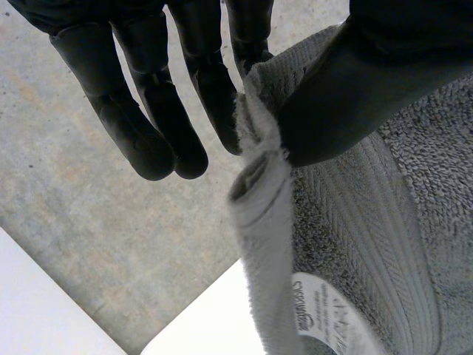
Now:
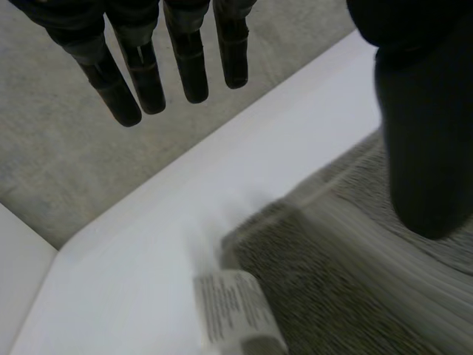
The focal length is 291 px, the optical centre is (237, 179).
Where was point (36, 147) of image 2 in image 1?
[121, 270]
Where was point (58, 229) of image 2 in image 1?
[133, 340]
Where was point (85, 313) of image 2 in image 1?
out of view
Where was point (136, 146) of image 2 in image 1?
[196, 261]
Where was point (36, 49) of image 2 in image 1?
[125, 198]
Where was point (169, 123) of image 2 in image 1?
[221, 239]
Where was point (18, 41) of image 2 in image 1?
[114, 195]
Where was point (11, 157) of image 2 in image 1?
[102, 280]
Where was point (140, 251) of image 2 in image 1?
out of view
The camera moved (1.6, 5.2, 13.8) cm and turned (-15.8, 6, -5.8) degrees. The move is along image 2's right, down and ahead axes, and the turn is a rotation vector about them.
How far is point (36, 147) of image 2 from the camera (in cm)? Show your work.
In image 1: (121, 270)
Lens distortion: small
Corrected for the turn = (121, 270) rotated by (15.8, -6, 5.8) degrees = (85, 176)
Shift in x = 85 - 36 = 49 px
Pixels from centre = 85 - 237 = -152 px
Depth = (focal length * move right - pixels from centre * move ahead) / shift = (291 * 1.6 - (-152) * 13.8) / 49 = (465.6 - (-2097.6)) / 49 = 2563.2 / 49 = 52.3 cm
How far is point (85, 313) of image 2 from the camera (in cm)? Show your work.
In image 1: out of view, so can't triangulate
Depth: about 30.9 cm
